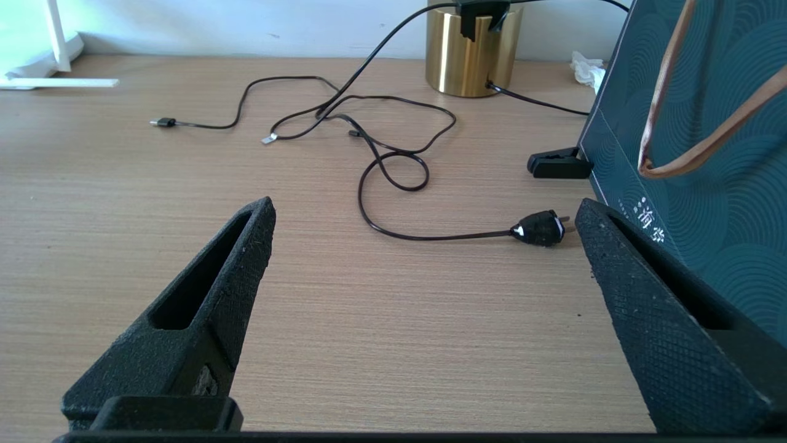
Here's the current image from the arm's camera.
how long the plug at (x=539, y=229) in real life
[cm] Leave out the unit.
4.8
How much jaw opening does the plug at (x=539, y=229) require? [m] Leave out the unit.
0.029
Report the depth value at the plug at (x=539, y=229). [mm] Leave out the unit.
345
